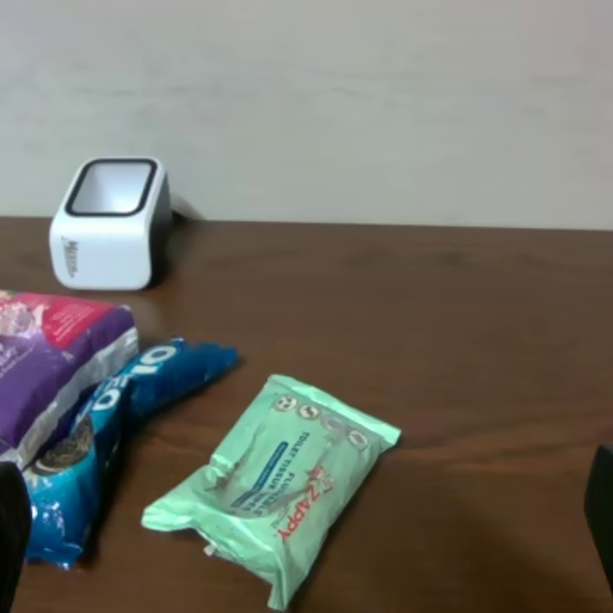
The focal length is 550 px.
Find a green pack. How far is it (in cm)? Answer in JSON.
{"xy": [261, 501], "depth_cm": 25.7}
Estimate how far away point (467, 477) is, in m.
0.31
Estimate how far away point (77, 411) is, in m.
0.32
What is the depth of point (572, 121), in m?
0.53
